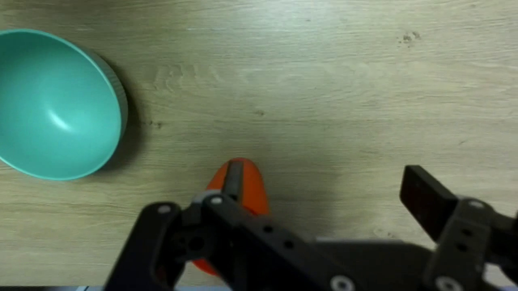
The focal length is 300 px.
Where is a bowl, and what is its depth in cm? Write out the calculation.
Location: (61, 89)
Endpoints: (63, 39), (63, 180)
Apparent size = 180 - 39 = 141 px
Physical size ~ 14.5 cm
Distance from the camera = focal length * physical size / apparent size = 300 * 14.5 / 141 = 30.9 cm
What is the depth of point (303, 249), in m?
0.083
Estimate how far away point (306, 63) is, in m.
0.333
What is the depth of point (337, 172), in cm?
38.4
